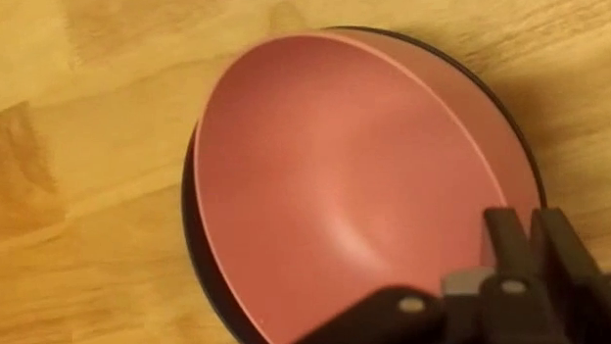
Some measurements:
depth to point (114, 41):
0.429 meters
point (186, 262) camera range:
0.439 meters
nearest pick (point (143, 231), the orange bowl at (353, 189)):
the orange bowl at (353, 189)
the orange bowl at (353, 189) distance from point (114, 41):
0.167 meters
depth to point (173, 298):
0.448 meters
